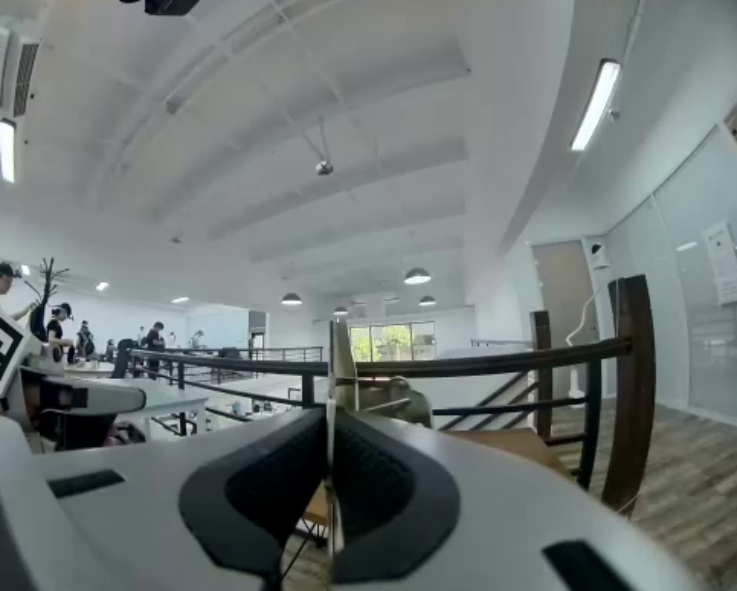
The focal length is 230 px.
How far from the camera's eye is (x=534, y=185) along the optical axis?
5.028ft

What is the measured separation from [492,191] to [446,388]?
2.27m

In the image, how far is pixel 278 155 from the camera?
2856 millimetres

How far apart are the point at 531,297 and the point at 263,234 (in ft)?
17.24

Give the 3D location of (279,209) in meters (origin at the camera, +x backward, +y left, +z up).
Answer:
(-3.951, 1.634, 1.627)

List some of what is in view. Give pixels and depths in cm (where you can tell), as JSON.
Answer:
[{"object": "thin pale sheet", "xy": [339, 353]}, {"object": "dark railing", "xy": [455, 362], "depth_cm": 98.3}]

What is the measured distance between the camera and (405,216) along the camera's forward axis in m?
4.59

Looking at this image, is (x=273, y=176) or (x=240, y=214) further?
(x=240, y=214)

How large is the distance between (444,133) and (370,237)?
278.8cm

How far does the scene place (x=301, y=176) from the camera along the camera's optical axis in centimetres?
337.7

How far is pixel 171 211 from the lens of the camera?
10.377 ft

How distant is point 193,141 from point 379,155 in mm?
2683

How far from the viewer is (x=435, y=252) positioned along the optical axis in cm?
590.6

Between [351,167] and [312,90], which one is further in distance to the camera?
[351,167]

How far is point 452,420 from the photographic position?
7.321 feet

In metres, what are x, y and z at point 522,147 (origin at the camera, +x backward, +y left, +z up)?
(-1.392, -1.165, 1.066)

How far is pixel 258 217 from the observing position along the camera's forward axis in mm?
4084

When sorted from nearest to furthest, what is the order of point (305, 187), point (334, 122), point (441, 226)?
point (334, 122) < point (305, 187) < point (441, 226)
